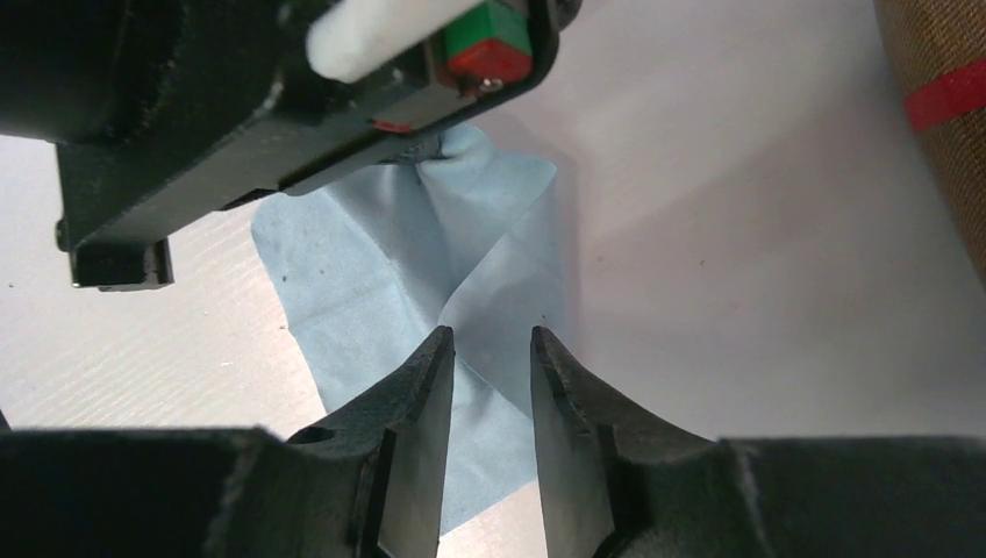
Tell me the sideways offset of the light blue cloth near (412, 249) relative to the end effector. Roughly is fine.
Roughly 3 centimeters to the left for the light blue cloth near (412, 249).
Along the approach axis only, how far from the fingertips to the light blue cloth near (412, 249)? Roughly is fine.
That'd be 4 centimeters.
